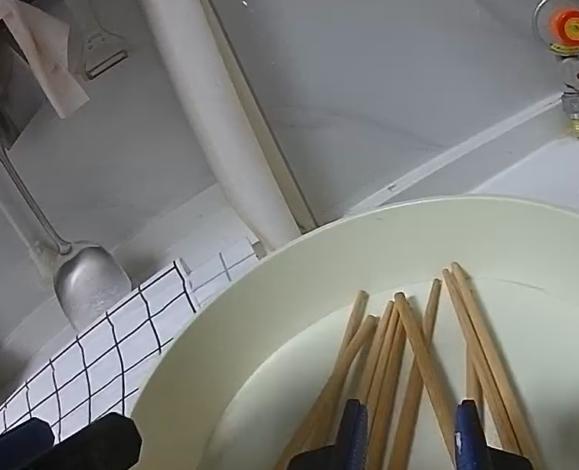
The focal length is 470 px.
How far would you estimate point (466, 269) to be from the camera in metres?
0.277

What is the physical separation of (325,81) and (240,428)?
248 millimetres

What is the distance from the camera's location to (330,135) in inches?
14.17

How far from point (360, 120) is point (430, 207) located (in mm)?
120

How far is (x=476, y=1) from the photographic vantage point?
13.74 inches

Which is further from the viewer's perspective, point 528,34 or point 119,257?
point 119,257

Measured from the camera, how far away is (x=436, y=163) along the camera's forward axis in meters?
0.393

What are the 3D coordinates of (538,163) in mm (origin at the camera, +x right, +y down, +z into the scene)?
(230, -75, 399)

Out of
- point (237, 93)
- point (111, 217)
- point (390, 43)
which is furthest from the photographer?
point (111, 217)

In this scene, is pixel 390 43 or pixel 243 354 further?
pixel 390 43

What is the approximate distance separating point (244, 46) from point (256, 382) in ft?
0.740

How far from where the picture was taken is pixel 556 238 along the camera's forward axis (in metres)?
0.221

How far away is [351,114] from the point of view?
0.358m

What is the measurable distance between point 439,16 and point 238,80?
0.175 meters

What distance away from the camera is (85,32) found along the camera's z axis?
1.456 feet

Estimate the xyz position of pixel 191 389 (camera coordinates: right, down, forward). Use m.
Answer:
(-0.063, 0.091, 0.275)

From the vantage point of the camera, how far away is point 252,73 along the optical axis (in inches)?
12.53

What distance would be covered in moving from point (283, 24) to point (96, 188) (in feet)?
1.164

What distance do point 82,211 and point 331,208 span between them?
355 mm

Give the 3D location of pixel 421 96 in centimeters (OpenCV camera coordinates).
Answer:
(10.4, -11.8, 37.1)

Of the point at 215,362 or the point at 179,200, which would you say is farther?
the point at 179,200

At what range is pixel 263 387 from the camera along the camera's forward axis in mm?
291

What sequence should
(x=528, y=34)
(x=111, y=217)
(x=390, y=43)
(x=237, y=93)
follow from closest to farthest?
(x=237, y=93)
(x=390, y=43)
(x=528, y=34)
(x=111, y=217)
